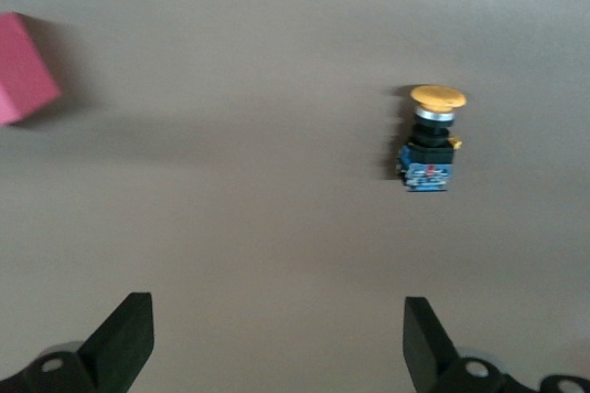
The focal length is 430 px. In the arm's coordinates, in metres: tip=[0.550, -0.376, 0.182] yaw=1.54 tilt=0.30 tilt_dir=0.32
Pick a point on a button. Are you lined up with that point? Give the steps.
Button: at (431, 139)
Going straight down, the gripper lands at: (267, 153)
Offset right in the picture ≈ 0.121 m
Offset up in the picture ≈ 0.016 m
Picture right, in the arm's axes = (cos(yaw), sin(yaw)) = (cos(1.54), sin(1.54)) = (0.031, 1.000)
Picture up, in the arm's axes = (-sin(yaw), cos(yaw)) = (-1.000, 0.031)
Move = offset right * picture right + offset up * picture up = 0.121 * (0.031, 1.000) + 0.016 * (-1.000, 0.031) = (-0.012, 0.121) m
New position = tip + move = (0.550, -0.376) + (-0.012, 0.121) = (0.538, -0.255) m
Length of the move = sqrt((-0.012)^2 + 0.121^2) = 0.122 m
Lined up (within 0.02 m)? 0.122 >= 0.02, so no
